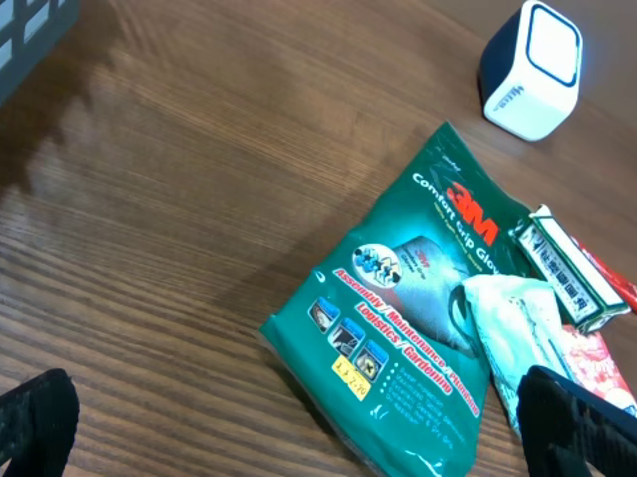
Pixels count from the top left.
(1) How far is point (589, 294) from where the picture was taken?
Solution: 32.7 centimeters.
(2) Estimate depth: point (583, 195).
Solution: 50.3 centimeters.
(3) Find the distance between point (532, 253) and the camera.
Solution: 36.5 centimeters.
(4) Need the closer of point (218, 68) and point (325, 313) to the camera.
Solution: Point (325, 313).
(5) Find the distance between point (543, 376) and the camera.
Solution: 8.9 centimeters.
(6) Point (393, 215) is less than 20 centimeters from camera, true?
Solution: No.
